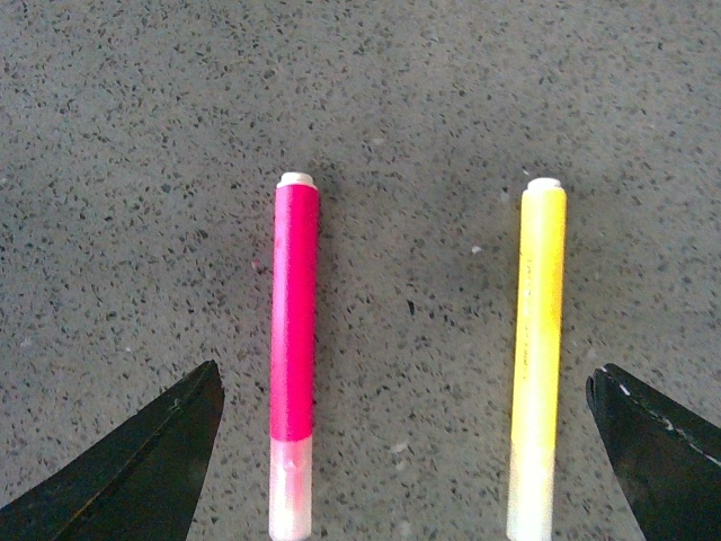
[request] Give me the depth of pixel column 90, row 223. A rough figure will do.
[reply] about 17 cm
[request] What distance separates pixel column 392, row 302 from the camera? A rough figure will do.
[reply] about 17 cm
[request] Estimate the camera's range to pixel column 199, row 187. A rough figure will do.
[reply] about 17 cm
[request] From this vantage point, how far off is pixel column 269, row 107? A rough figure will do.
[reply] about 18 cm
[request] What's the distance from my viewpoint to pixel column 46, row 473? A rough figure will do.
[reply] about 17 cm
[request] Looking at this photo, what's the depth of pixel column 499, row 125? A rough figure will do.
[reply] about 17 cm
[request] How far does the camera sit from pixel column 398, row 265? A rough figure will do.
[reply] about 17 cm
